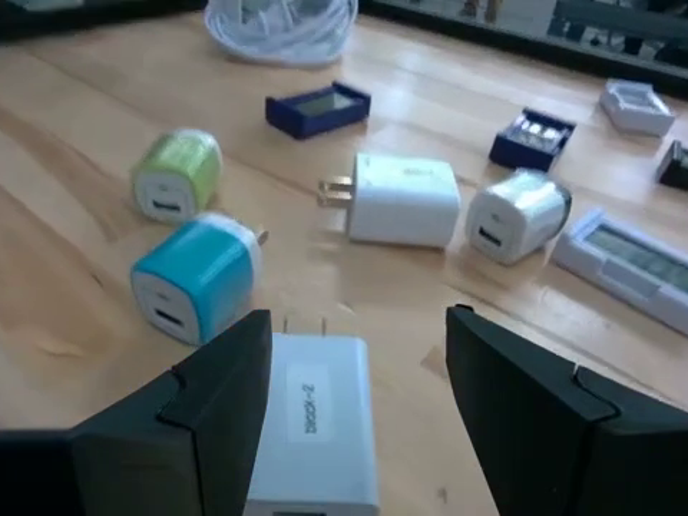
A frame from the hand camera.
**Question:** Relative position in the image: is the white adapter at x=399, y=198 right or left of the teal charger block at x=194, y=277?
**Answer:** Right

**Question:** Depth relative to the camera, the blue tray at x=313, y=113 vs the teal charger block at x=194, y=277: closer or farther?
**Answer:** Farther

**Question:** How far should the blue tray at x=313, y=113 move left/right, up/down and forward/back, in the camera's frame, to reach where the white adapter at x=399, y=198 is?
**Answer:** Right 37 mm, down 62 mm, back 89 mm

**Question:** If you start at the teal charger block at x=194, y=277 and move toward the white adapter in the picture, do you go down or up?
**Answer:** Up

